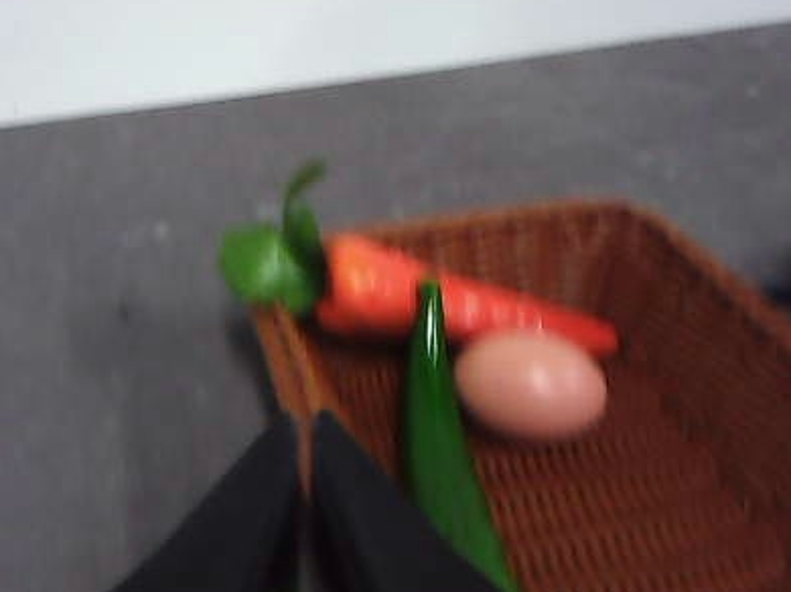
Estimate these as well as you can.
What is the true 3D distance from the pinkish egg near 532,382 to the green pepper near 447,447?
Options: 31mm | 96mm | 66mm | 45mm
45mm
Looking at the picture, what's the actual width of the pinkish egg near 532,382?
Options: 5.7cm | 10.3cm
5.7cm
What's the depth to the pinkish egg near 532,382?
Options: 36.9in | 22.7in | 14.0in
14.0in
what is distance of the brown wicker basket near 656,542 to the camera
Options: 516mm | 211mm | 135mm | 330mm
330mm
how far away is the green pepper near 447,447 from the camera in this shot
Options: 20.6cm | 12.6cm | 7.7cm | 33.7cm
33.7cm
